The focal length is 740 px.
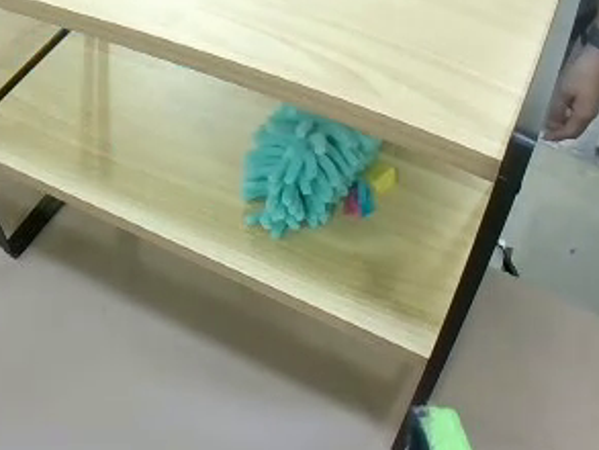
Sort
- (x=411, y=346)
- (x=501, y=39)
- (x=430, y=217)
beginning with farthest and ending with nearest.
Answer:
1. (x=430, y=217)
2. (x=411, y=346)
3. (x=501, y=39)

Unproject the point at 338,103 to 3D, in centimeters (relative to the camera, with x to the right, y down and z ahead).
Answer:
(1.8, -5.4, 33.0)

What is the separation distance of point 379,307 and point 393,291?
0.64 inches

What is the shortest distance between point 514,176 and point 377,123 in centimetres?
6.5

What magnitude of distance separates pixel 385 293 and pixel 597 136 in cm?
167.5

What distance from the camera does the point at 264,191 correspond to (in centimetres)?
48.9

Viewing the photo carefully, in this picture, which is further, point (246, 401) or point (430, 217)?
point (246, 401)

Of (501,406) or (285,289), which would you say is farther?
(501,406)

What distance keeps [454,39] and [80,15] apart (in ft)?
0.623

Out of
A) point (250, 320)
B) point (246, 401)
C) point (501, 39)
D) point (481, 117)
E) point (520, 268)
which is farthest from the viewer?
point (520, 268)

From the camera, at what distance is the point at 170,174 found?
52.9 cm

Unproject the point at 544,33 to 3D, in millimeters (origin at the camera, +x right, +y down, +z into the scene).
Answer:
(130, -98, 365)

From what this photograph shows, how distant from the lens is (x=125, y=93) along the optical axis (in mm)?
582

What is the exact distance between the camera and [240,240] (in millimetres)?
495

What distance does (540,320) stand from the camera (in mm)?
649

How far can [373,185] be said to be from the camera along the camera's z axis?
0.520 m

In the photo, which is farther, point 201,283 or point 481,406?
point 201,283

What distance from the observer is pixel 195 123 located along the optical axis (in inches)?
22.11

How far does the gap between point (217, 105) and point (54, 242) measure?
0.233m

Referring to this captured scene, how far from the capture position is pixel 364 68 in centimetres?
33.9

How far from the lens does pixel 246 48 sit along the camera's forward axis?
0.344m

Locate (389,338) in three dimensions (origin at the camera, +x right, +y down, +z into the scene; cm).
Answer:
(5.7, 7.0, 45.5)

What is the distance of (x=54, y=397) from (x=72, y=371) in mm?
29
